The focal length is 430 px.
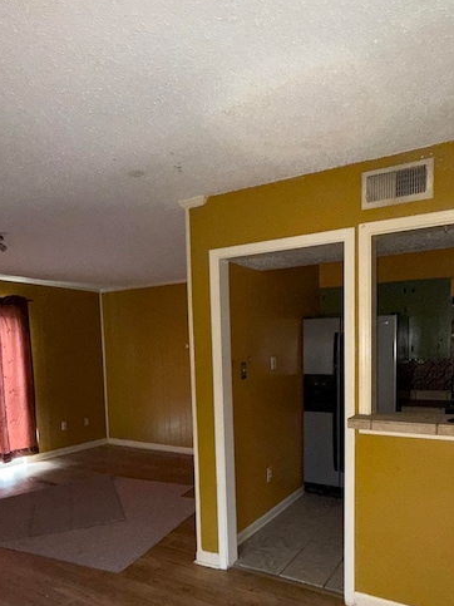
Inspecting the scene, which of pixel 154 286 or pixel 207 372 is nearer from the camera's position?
pixel 207 372

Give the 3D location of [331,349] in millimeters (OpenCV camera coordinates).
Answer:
(990, 474, 3980)

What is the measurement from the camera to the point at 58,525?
3575 mm

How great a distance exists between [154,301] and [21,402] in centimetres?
227

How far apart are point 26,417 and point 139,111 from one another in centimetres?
506

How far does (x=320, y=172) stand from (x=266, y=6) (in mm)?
1211

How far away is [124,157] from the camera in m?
2.38

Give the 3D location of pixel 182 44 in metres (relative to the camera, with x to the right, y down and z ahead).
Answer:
(-0.13, -0.77, 1.55)

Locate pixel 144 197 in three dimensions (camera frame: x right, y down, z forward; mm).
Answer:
(-508, -613, 2968)

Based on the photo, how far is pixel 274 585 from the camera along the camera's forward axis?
7.87 feet

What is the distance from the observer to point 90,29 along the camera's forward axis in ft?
4.90

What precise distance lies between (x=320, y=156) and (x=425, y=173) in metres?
0.52

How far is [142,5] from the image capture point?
139 centimetres

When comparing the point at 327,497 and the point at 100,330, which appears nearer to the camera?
the point at 327,497

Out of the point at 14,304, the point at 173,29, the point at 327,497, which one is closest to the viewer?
the point at 173,29

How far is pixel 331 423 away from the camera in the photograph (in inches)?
154

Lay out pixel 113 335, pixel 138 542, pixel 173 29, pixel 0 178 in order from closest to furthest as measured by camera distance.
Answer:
1. pixel 173 29
2. pixel 0 178
3. pixel 138 542
4. pixel 113 335

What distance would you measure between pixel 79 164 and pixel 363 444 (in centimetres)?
211

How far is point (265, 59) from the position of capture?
64.1 inches

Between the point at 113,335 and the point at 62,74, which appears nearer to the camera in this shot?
the point at 62,74

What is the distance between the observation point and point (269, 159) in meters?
2.39

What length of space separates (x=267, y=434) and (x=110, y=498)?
1.96 m

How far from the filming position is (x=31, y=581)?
8.58 ft
